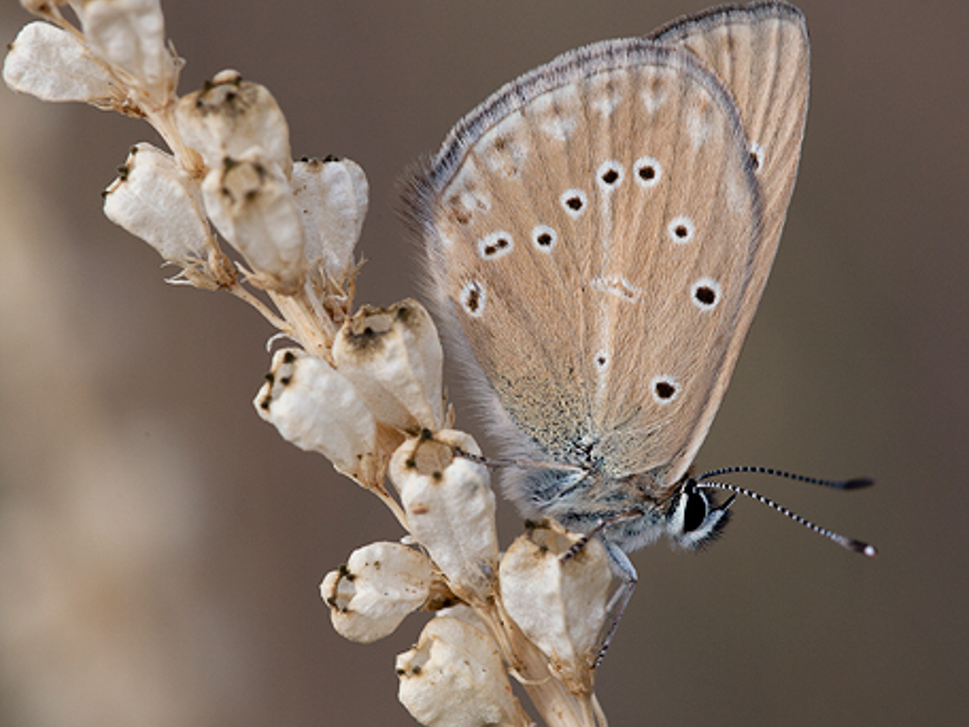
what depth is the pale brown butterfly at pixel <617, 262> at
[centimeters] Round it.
5 cm

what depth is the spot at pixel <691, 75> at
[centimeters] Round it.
5 cm

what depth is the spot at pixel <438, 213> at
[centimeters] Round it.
5 cm

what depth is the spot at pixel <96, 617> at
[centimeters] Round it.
6 cm

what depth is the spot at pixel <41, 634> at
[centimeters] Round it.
6 cm

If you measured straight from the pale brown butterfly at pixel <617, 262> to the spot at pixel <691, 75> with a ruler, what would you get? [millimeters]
6 mm

